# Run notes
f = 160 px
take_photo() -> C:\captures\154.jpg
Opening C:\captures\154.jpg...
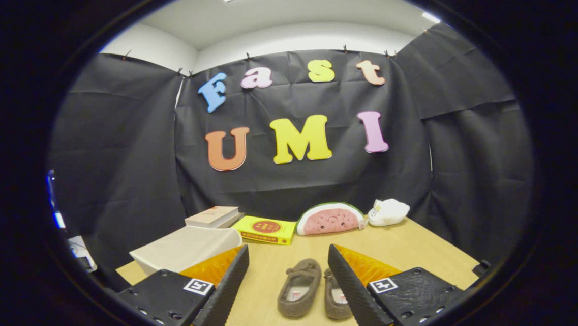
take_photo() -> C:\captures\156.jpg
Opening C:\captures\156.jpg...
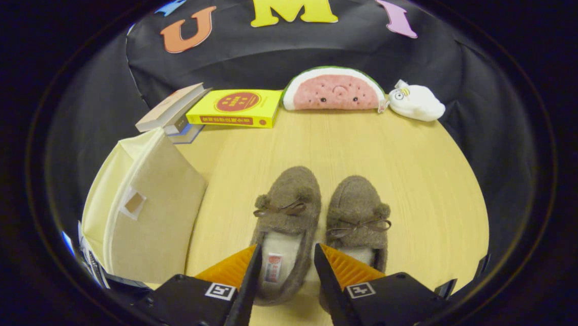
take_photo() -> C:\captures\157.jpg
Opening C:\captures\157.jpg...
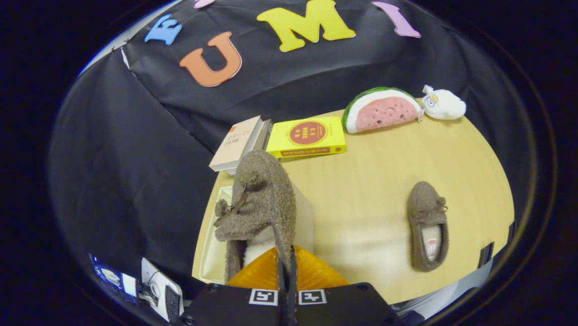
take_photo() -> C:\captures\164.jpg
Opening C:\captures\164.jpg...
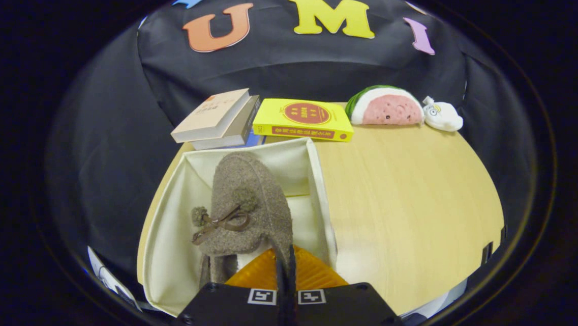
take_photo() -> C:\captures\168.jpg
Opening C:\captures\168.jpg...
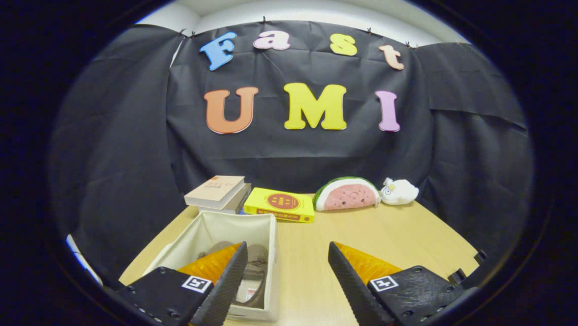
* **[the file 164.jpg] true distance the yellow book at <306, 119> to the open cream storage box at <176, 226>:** 15.6 inches
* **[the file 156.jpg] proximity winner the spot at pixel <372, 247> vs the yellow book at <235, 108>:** The spot at pixel <372, 247>
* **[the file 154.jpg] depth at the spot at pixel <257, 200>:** 39.5 inches
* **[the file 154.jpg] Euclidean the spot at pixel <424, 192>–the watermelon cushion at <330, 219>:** 31.8 inches
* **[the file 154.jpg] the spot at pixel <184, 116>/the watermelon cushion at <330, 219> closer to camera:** The watermelon cushion at <330, 219>
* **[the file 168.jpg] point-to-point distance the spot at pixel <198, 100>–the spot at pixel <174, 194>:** 28.4 inches
